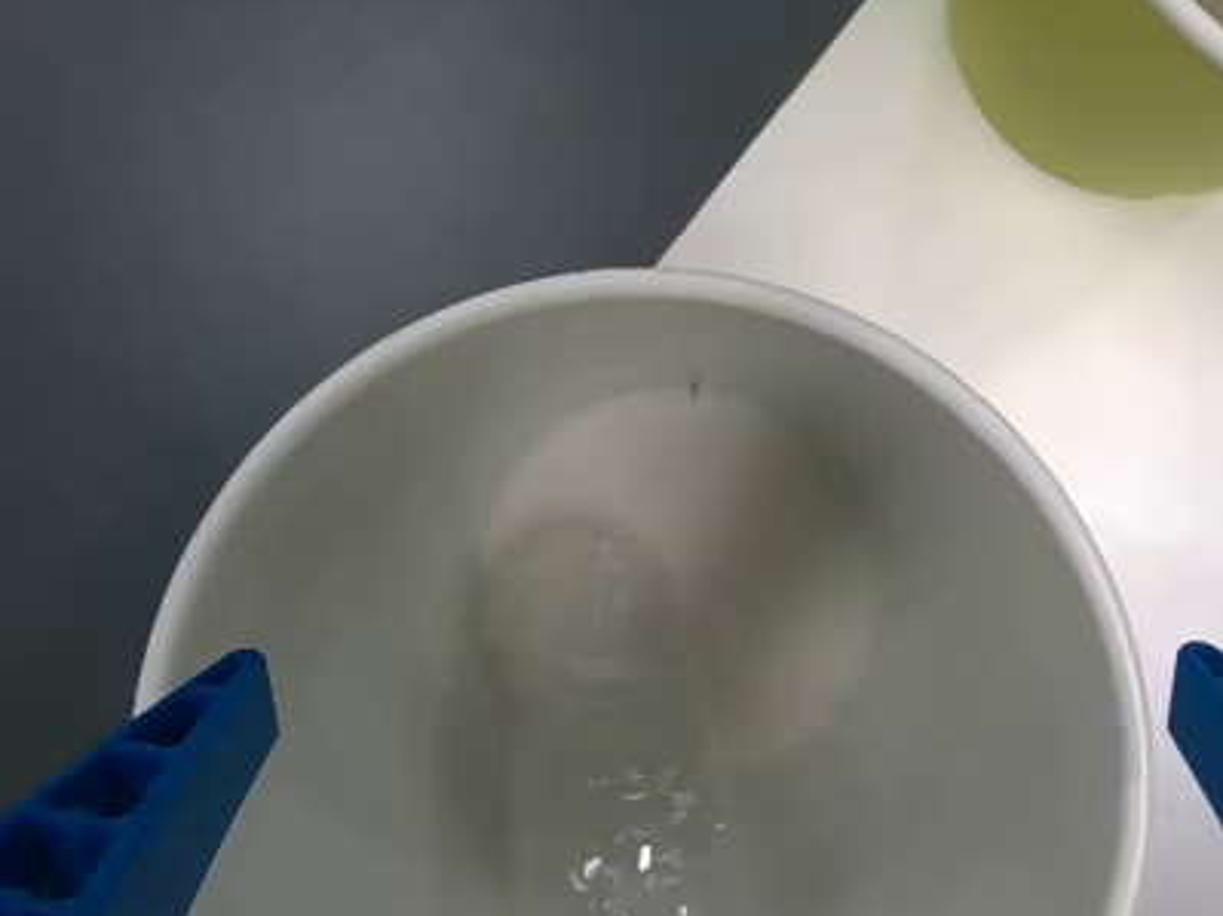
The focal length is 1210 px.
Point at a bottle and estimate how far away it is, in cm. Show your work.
Position in the image: (636, 896)
Edges: (513, 832), (736, 813)
Size in the image = sqrt((736 - 513)**2 + (832 - 813)**2) = 224 px
Physical size ~ 7.3 cm
Depth = focal length * physical size / size in the image = 1210 * 7.3 / 224 = 39.4 cm
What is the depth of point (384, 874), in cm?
31.8
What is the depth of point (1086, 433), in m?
0.47
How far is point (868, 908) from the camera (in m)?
0.33
